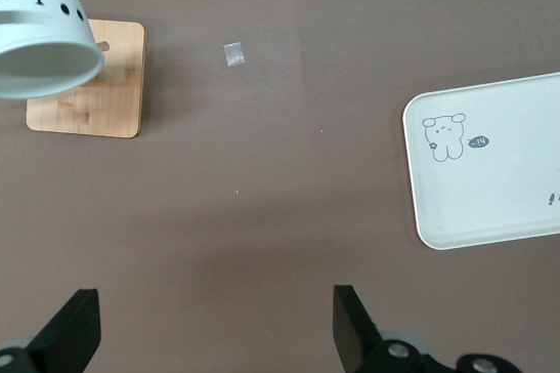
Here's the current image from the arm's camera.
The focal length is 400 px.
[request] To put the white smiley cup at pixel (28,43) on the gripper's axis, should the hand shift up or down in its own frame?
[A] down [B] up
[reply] [B]
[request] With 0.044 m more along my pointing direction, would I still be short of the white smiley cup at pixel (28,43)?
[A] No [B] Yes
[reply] [B]
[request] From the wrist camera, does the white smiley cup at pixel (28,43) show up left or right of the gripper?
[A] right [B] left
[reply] [B]
